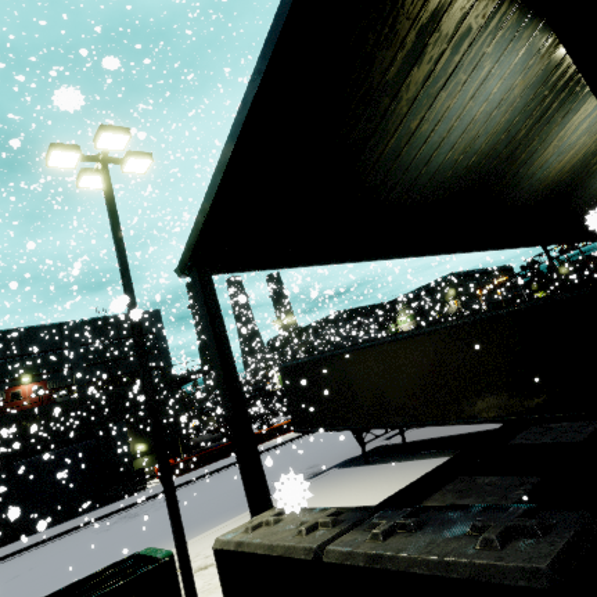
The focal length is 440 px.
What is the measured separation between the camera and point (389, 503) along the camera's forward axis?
1152cm

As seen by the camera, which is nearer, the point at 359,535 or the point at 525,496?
the point at 359,535

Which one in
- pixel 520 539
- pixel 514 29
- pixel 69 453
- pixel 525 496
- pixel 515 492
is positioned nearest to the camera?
pixel 520 539

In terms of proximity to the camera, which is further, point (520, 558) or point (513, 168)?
point (513, 168)

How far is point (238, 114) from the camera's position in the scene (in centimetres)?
550

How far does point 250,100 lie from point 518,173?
8.32 m

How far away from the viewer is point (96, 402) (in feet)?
128

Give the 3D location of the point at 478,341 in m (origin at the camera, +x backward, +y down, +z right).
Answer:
(-12.39, 1.08, 4.85)

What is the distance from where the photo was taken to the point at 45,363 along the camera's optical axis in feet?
124

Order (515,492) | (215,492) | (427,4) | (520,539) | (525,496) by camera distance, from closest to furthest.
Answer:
(520,539)
(427,4)
(525,496)
(515,492)
(215,492)

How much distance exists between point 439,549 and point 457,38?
6511 mm

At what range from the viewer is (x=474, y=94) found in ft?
24.9

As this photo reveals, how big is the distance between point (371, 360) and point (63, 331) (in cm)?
3348

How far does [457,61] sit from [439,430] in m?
14.9

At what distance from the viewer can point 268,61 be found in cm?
501

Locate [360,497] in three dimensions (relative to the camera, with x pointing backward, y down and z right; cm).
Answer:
(-1225, 509, 159)

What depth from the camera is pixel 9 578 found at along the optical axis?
1828 centimetres

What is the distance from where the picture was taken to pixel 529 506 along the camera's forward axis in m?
3.45

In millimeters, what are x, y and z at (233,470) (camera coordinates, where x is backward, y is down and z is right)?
(-29426, 10703, -4208)

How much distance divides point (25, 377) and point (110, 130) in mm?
33902

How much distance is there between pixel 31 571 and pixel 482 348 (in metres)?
18.9

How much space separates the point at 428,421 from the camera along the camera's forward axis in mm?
13928

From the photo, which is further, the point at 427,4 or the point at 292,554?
the point at 427,4
